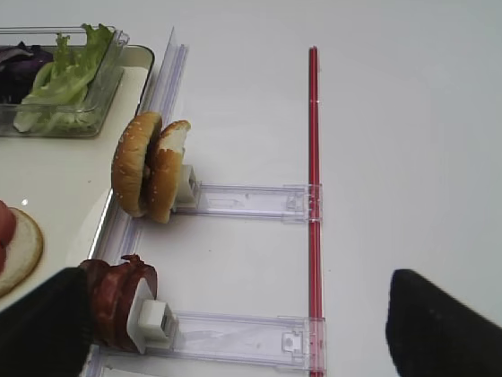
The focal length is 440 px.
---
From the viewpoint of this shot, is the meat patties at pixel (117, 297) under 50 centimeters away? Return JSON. {"estimate": true}
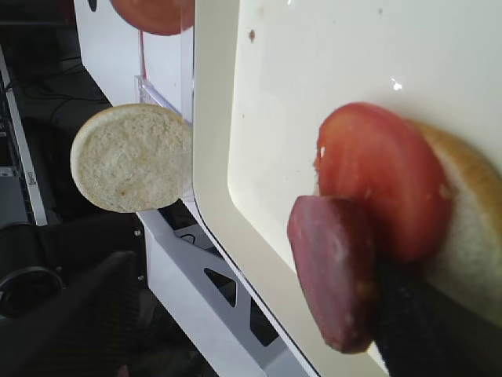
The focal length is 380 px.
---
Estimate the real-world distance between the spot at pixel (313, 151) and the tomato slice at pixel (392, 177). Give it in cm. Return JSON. {"estimate_cm": 7.1}
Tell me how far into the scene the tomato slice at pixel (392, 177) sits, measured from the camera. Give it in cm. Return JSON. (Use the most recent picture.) {"estimate_cm": 12.0}
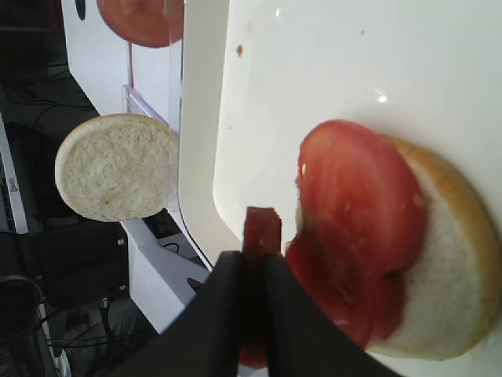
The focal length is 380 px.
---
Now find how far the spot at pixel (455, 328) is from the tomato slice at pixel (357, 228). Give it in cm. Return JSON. {"estimate_cm": 4.2}
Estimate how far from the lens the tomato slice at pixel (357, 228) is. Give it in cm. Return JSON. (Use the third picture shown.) {"estimate_cm": 13.5}
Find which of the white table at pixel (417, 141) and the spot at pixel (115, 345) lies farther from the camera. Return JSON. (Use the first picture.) {"estimate": "white table at pixel (417, 141)"}
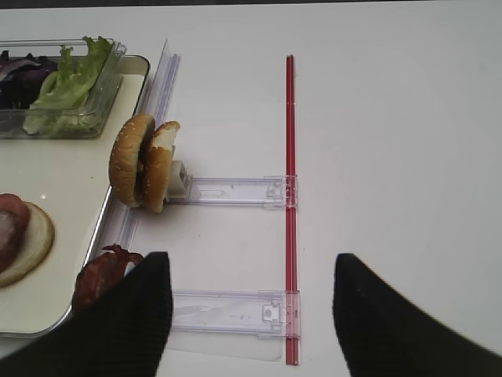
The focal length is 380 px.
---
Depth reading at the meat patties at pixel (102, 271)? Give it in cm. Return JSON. {"estimate_cm": 29.5}
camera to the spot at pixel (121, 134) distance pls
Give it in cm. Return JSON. {"estimate_cm": 34.2}
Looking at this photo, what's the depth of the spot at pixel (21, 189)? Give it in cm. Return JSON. {"estimate_cm": 42.1}
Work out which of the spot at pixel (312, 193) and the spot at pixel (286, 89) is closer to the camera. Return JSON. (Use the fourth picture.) {"estimate": "spot at pixel (312, 193)"}
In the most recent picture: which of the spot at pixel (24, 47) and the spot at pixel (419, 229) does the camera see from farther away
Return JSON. {"estimate": "spot at pixel (24, 47)"}
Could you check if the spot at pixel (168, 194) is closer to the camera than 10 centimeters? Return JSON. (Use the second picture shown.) {"estimate": false}
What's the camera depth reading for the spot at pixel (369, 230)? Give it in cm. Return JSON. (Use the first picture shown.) {"estimate_cm": 38.5}
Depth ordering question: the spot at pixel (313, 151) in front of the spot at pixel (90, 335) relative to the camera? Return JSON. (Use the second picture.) {"estimate": false}
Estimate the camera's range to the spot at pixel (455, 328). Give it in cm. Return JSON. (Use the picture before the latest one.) {"estimate_cm": 12.2}
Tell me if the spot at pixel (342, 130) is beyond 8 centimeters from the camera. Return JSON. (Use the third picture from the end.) {"estimate": true}
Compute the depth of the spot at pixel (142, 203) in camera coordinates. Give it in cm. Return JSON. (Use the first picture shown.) {"estimate_cm": 36.0}
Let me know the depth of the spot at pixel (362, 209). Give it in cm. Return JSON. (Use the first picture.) {"estimate_cm": 39.8}
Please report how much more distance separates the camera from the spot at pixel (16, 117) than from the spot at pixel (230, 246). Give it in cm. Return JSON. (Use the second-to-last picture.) {"estimate_cm": 148.4}
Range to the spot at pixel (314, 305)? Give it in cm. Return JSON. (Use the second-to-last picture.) {"estimate_cm": 8.7}
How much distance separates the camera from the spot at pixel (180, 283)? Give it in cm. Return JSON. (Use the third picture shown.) {"estimate_cm": 43.4}
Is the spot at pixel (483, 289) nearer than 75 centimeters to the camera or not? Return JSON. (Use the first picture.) {"estimate": true}
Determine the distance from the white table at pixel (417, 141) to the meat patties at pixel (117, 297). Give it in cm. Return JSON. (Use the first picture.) {"estimate_cm": 31.8}
